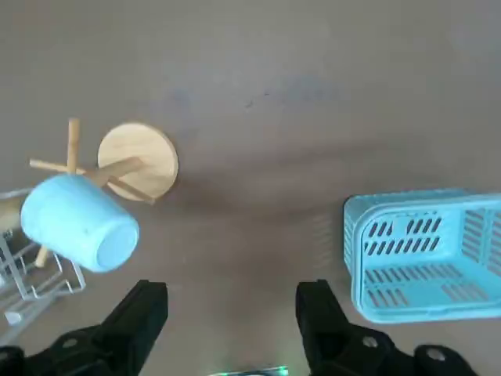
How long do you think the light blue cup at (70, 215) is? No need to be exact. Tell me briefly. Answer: 10 centimeters.
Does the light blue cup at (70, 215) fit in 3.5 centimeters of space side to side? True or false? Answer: False.
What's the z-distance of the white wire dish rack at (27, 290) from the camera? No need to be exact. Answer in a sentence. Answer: I'd estimate 64 centimeters.
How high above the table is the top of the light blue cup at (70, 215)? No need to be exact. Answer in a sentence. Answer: It reaches 34 centimeters.
